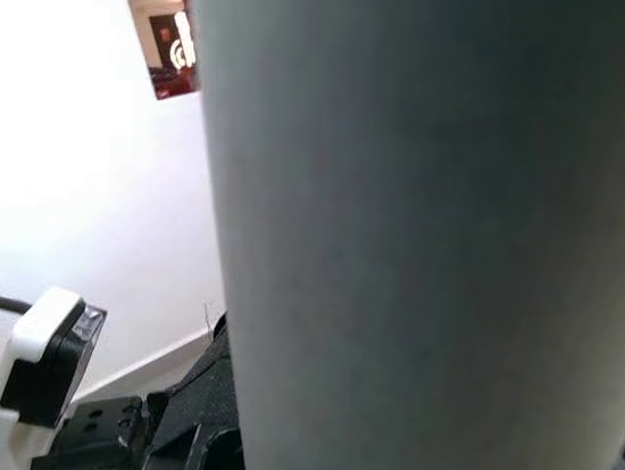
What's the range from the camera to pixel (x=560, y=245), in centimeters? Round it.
4
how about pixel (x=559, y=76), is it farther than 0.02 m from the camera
yes
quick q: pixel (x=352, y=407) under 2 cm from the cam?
no
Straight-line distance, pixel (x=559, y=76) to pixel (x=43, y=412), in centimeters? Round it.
19
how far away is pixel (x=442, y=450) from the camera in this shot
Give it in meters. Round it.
0.05
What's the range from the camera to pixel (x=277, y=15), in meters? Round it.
0.04
